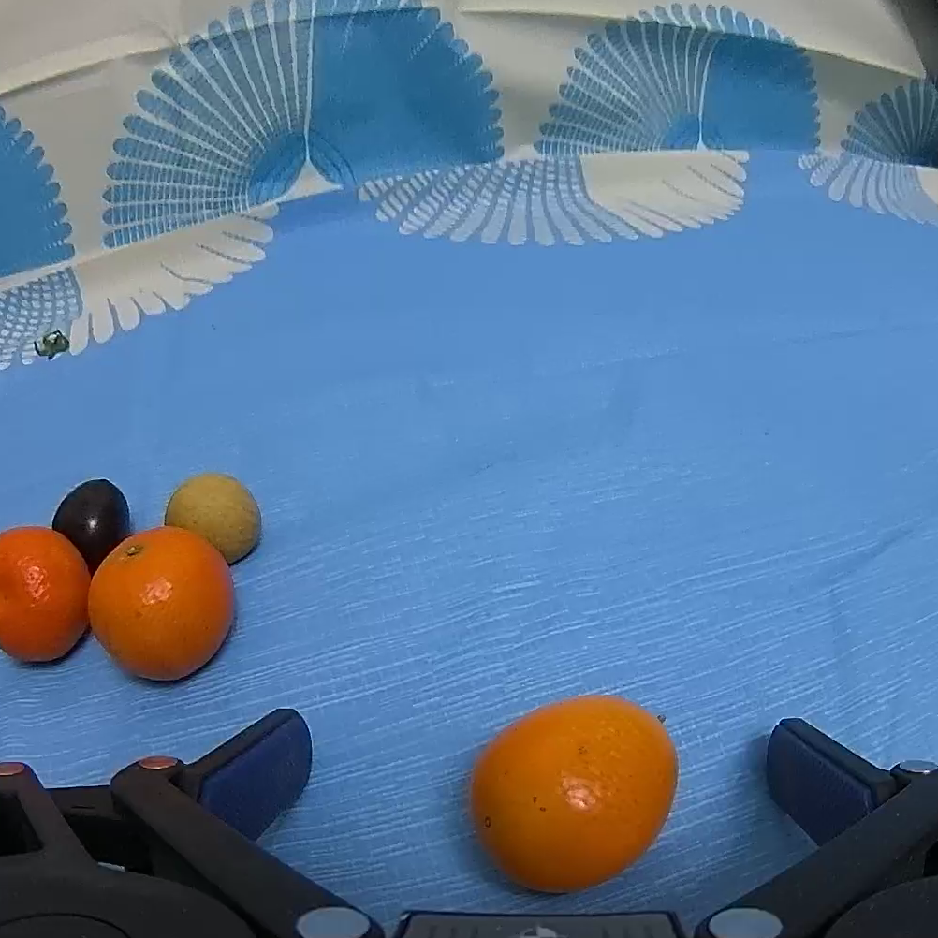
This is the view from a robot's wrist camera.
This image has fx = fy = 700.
If this image loads line by line from the top down, which of the orange at (574, 793) or the yellow fruit at (216, 517) appears on screen first?
a) the yellow fruit
b) the orange
Answer:
a
Suppose something hits the yellow fruit at (216, 517) on the side next to the small green stem at (52, 344). Does the yellow fruit at (216, 517) move right or left in the image?
a) left
b) right
Answer:
b
If the arm must approach the yellow fruit at (216, 517) from the side without crossing over the small green stem at (52, 344) in the image, should it come from the left or right?
a) right
b) left
Answer:
a
If the wrist rolled 180 degrees so the camera is upside down, would the orange at (574, 793) show up to the right or left of the dark plum at (92, 519)?
a) left
b) right
Answer:
a
If a pointer moved straight across the picture from right to left, would it pass the orange at (574, 793) before the dark plum at (92, 519)?
a) no
b) yes
Answer:
b
